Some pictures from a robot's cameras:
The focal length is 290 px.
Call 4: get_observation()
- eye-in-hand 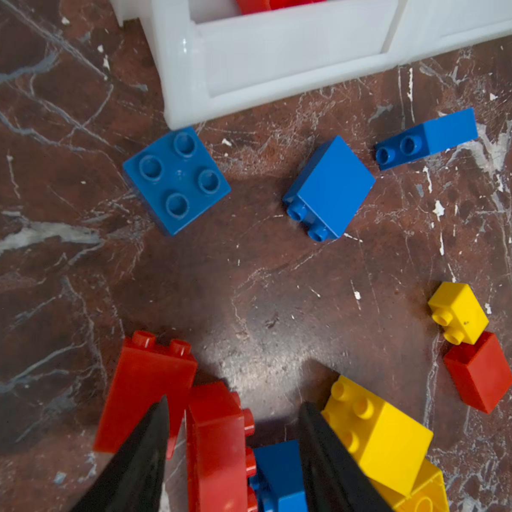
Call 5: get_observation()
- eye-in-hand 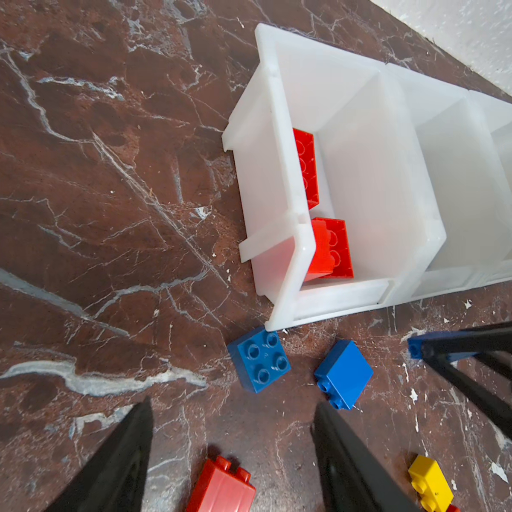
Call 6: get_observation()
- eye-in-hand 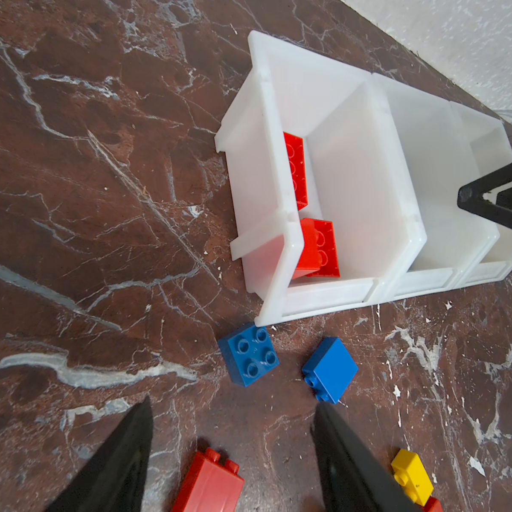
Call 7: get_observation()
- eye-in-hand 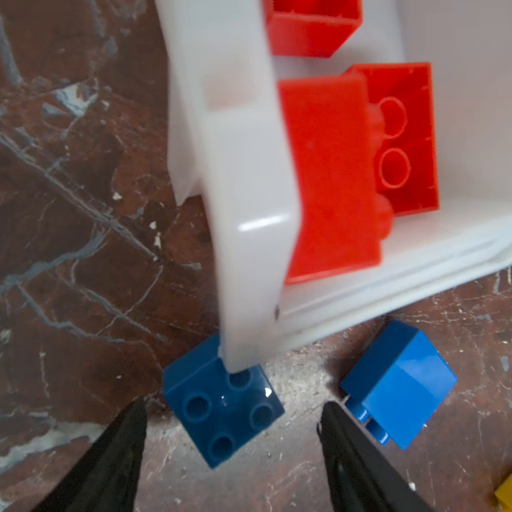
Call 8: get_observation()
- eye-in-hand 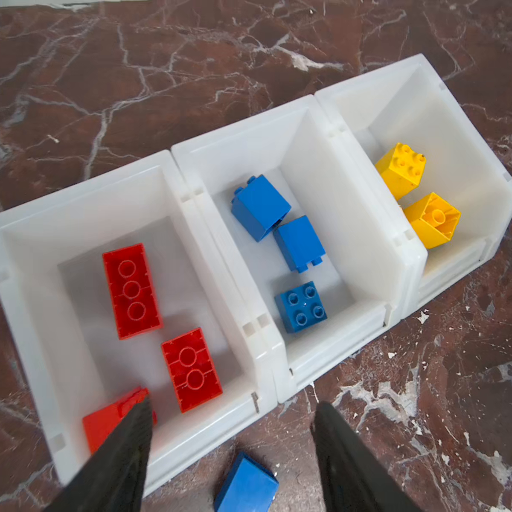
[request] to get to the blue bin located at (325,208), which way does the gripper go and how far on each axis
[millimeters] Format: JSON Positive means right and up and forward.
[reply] {"right_mm": 84, "up_mm": 7, "forward_mm": 181}
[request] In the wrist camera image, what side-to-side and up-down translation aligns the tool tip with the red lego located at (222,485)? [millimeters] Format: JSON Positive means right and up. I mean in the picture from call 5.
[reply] {"right_mm": -6, "up_mm": -105}
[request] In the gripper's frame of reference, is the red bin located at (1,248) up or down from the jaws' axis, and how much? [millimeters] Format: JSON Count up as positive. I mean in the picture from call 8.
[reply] {"up_mm": 16}
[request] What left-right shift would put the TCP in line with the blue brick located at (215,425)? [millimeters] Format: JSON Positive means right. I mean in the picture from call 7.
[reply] {"right_mm": -5}
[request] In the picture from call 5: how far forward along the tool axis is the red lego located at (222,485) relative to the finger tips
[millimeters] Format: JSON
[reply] {"answer_mm": 35}
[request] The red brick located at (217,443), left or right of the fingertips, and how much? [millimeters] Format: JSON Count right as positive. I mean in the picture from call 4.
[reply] {"right_mm": -5}
